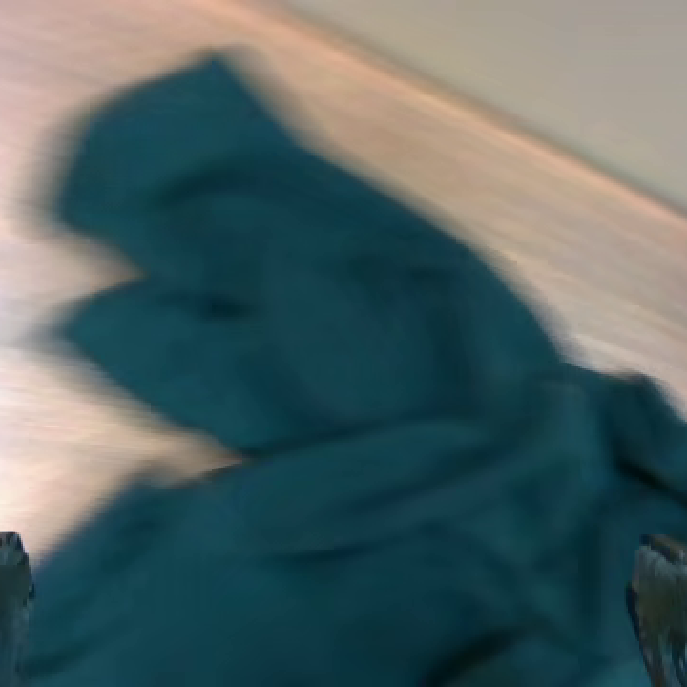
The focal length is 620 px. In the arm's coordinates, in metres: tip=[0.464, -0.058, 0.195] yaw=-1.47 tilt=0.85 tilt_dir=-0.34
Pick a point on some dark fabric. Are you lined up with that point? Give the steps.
Dark fabric: at (403, 554)
Spot straight below the gripper: (133, 538)
Gap right in the picture: about 0.129 m
Gap up in the picture: about -0.007 m
Picture right, in the arm's axes = (cos(yaw), sin(yaw)) = (cos(-1.47), sin(-1.47)) = (0.101, -0.995)
Picture up, in the arm's axes = (-sin(yaw), cos(yaw)) = (0.995, 0.101)
Move = gap right * picture right + gap up * picture up = 0.129 * (0.101, -0.995) + (-0.007) * (0.995, 0.101) = (0.006, -0.129) m
Goal = tip + move = (0.464, -0.058) + (0.006, -0.129) = (0.470, -0.187) m
Length of the move = sqrt(0.006^2 + (-0.129)^2) = 0.129 m
Lined up (within 0.02 m)? 0.129 >= 0.02, so no
